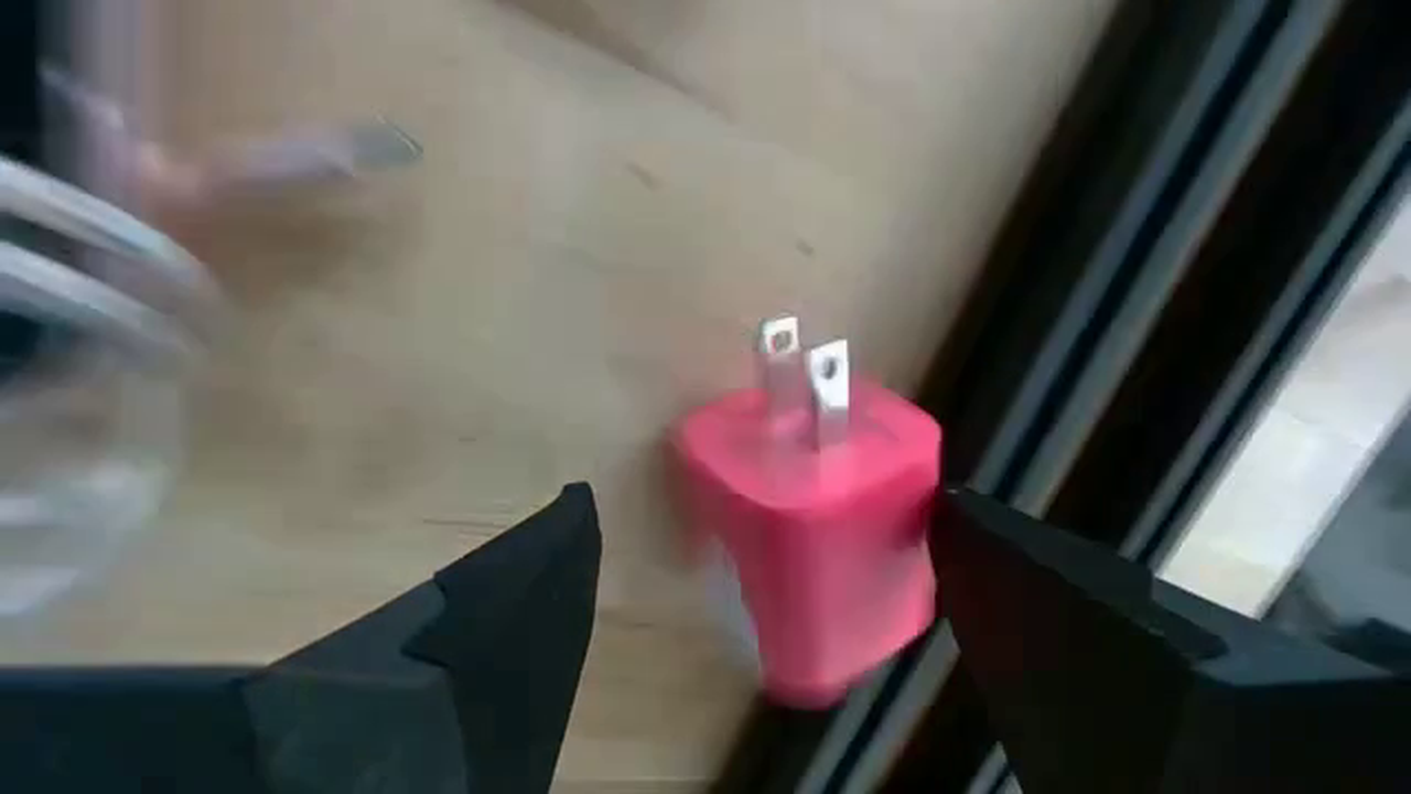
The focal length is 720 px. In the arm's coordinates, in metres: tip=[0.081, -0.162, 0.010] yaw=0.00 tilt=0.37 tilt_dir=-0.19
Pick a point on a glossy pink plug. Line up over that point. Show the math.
Glossy pink plug: at (821, 530)
Going straight down, the gripper lands at: (776, 520)
Offset right in the image ≈ 0.002 m
Offset up in the image ≈ 0.005 m
Image right, in the arm's axes = (cos(yaw), sin(yaw)) = (cos(0.00), sin(0.00)) = (1.000, 0.000)
Image up, in the arm's axes = (-sin(yaw), cos(yaw)) = (0.000, 1.000)
Move = offset right × image right + offset up × image up = 0.002 × (1.000, 0.000) + 0.005 × (0.000, 1.000) = (0.002, 0.005) m
Target = tip + move = (0.081, -0.162) + (0.002, 0.005) = (0.083, -0.157) m
Distance to move = √(0.002² + 0.005²) = 0.005 m
Already lined up (within 0.02 m)? 0.005 < 0.02, so yes
